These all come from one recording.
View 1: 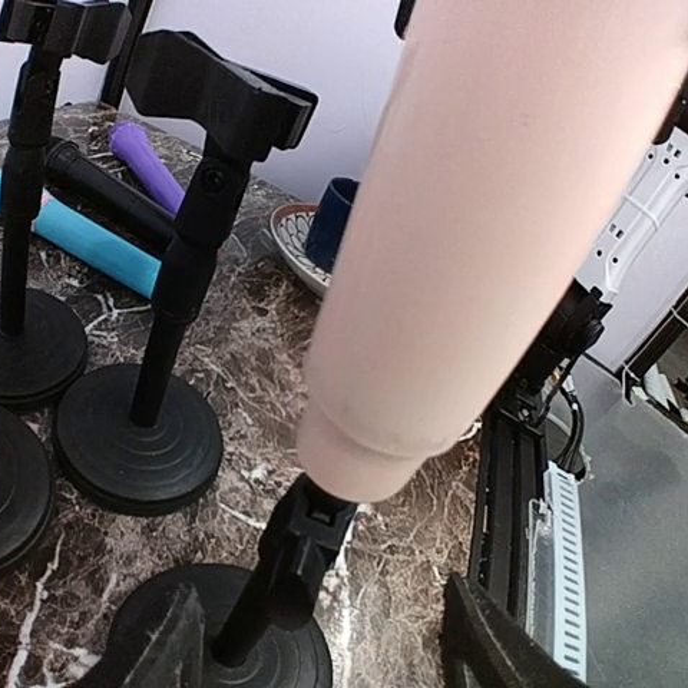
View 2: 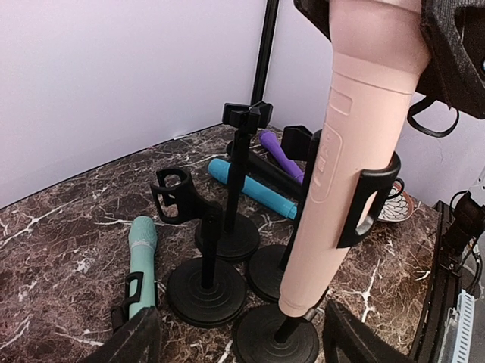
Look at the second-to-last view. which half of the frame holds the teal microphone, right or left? left
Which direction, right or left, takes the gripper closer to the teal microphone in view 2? left
